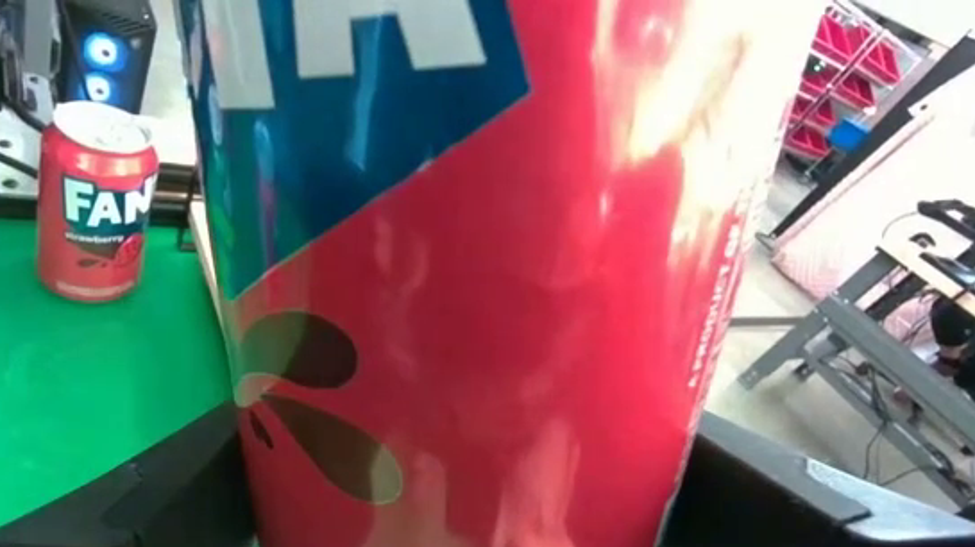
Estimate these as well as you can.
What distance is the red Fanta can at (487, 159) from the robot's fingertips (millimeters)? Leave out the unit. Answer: 66
